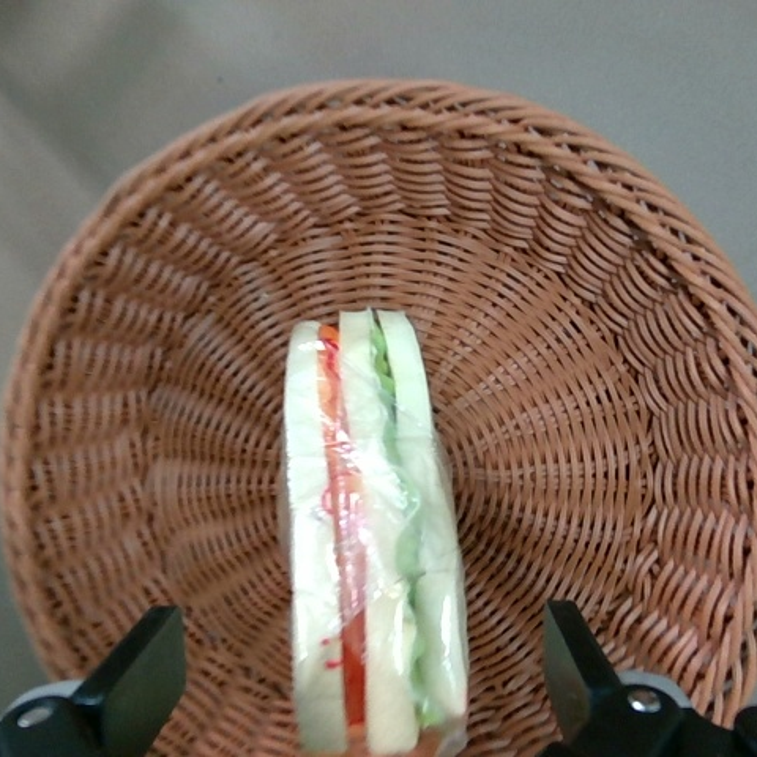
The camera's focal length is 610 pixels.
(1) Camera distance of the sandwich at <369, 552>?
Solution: About 172 millimeters.
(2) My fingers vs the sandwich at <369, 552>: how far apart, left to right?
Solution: Should be 2 millimeters right.
